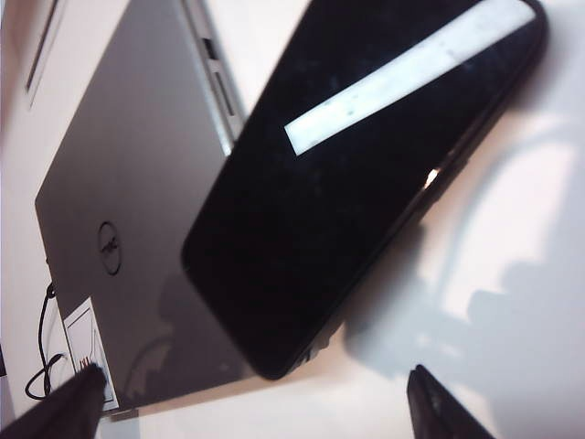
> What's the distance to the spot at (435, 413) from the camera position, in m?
Somewhere near 0.08 m.
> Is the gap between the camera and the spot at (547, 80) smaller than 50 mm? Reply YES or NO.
NO.
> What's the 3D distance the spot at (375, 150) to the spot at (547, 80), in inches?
It's about 2 in.
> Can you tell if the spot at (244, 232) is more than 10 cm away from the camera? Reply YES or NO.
YES.
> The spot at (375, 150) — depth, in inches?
Roughly 6 in.
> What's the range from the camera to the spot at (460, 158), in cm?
13 cm from the camera.
